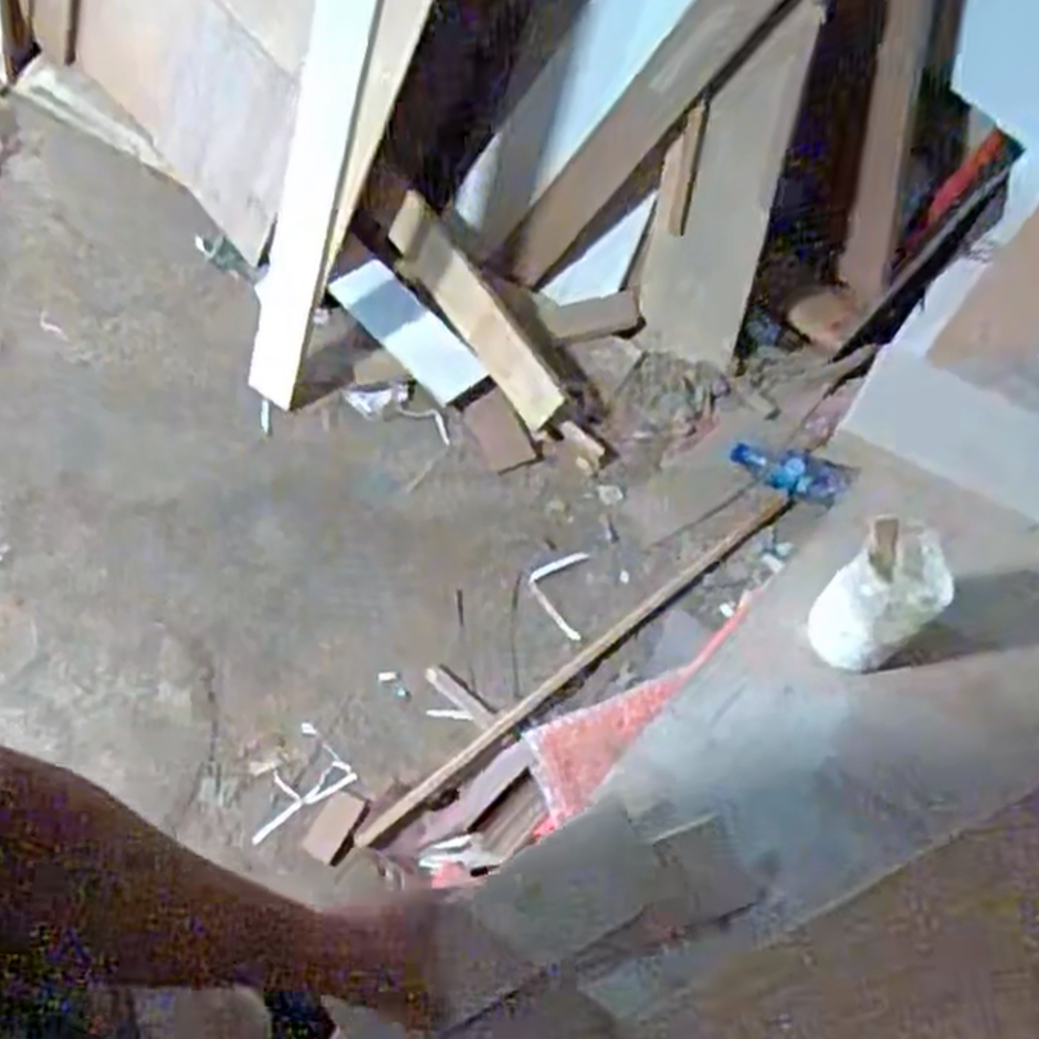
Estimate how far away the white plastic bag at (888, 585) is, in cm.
71.5
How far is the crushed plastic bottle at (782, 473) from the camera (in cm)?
160.1
